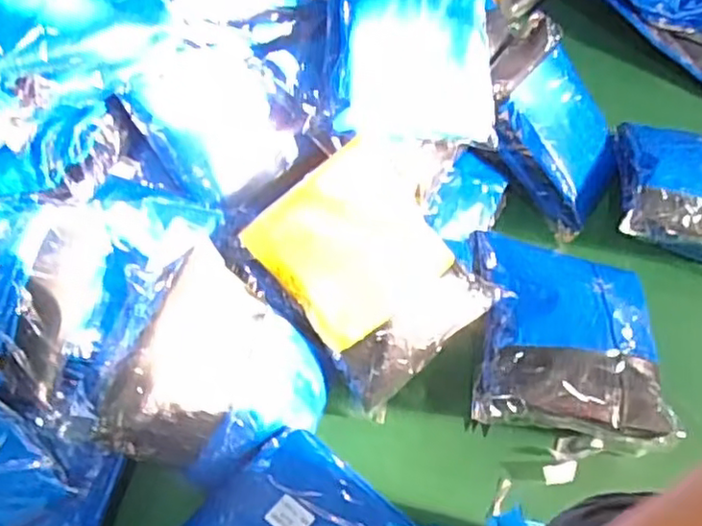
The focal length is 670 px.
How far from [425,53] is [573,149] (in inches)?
10.91

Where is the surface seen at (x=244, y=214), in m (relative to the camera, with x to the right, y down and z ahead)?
(-0.130, -0.059, 0.820)

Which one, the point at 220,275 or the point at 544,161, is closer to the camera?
the point at 220,275

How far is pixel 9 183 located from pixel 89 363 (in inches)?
8.47

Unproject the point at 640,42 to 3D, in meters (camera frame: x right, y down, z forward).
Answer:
(0.542, -0.413, 1.242)

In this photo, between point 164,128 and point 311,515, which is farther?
point 164,128

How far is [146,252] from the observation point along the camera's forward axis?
0.740 meters

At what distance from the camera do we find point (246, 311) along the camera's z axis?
697 millimetres

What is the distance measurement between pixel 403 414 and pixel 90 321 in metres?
0.376

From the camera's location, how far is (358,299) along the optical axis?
0.759 m

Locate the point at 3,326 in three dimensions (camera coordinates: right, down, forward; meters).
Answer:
(-0.308, 0.057, 0.597)

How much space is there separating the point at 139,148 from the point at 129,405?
0.340 metres

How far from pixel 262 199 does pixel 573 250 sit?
44.1cm

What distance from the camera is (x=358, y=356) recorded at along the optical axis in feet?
2.467

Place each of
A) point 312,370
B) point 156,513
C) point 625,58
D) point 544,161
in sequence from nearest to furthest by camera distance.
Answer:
point 156,513, point 312,370, point 544,161, point 625,58

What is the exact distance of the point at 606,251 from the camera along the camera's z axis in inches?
37.07

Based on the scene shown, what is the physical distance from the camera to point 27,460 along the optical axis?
0.553m

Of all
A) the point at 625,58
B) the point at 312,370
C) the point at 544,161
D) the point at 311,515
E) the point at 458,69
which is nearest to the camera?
the point at 311,515

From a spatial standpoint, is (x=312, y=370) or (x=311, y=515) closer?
(x=311, y=515)

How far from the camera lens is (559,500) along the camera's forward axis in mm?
747

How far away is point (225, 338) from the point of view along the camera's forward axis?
0.679 metres

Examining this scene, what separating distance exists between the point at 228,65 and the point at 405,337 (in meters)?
0.388

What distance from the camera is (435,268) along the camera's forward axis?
79.1 centimetres
